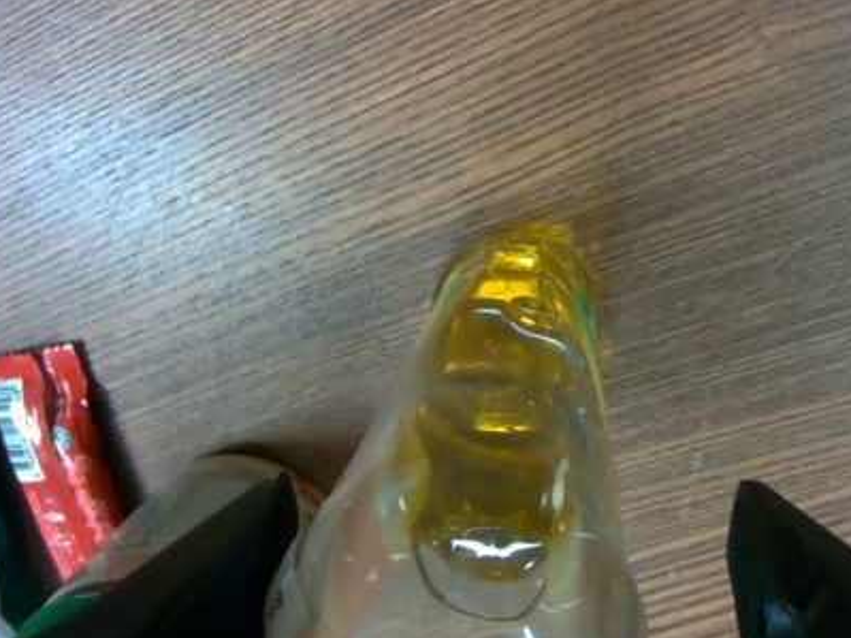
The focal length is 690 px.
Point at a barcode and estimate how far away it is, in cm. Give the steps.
Pixel: (3, 391)
Opposite edges: (1, 381), (24, 483)
Size in the image = sqrt((24 - 1)^2 + (483 - 381)^2) = 105 px
True size ≈ 3.3 cm
Depth = focal length * true size / size in the image = 690 * 3.3 / 105 = 21.7 cm
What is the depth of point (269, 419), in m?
0.212
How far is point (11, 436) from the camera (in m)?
0.211
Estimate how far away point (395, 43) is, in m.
0.178
